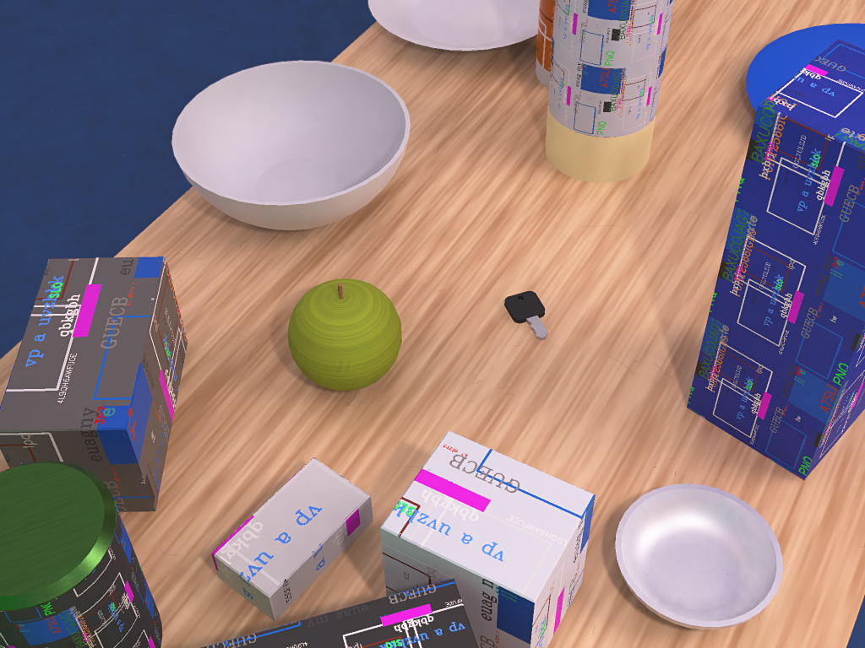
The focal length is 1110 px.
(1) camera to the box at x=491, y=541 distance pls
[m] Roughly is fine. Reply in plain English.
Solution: Roughly 0.49 metres.
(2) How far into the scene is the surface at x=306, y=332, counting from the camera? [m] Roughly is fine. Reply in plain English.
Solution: It's about 0.62 metres away.
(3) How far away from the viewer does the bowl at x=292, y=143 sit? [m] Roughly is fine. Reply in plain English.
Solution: Its depth is about 0.81 metres.
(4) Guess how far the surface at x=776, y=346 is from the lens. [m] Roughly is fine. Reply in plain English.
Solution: 0.57 metres, roughly.
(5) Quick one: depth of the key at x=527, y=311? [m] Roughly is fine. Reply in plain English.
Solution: 0.70 metres or so.
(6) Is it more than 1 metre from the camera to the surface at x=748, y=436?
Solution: No
